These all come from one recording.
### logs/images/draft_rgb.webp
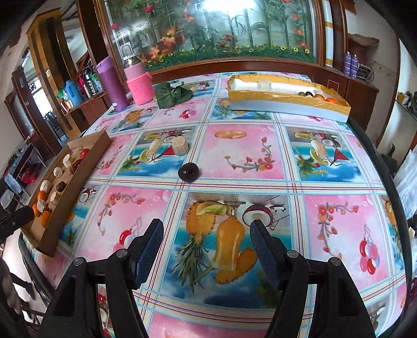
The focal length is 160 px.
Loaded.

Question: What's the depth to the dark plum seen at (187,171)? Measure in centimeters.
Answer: 20.4

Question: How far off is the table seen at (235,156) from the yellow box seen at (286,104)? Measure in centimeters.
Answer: 17.5

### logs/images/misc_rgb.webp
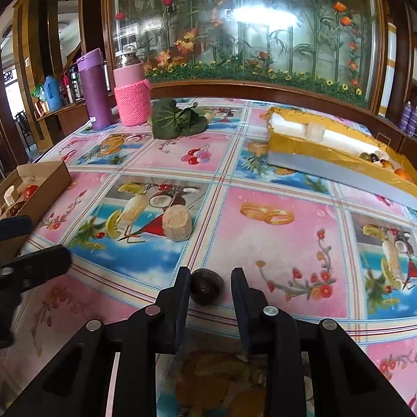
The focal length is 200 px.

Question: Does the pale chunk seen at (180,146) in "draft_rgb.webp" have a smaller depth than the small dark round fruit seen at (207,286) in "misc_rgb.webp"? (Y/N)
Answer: N

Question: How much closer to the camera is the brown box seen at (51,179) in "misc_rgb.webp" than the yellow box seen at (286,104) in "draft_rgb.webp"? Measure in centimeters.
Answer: 6.7

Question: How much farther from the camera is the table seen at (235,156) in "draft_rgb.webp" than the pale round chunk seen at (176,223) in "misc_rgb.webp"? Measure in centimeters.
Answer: 7.3

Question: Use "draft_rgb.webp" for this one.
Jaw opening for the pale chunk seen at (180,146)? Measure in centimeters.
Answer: 2.5

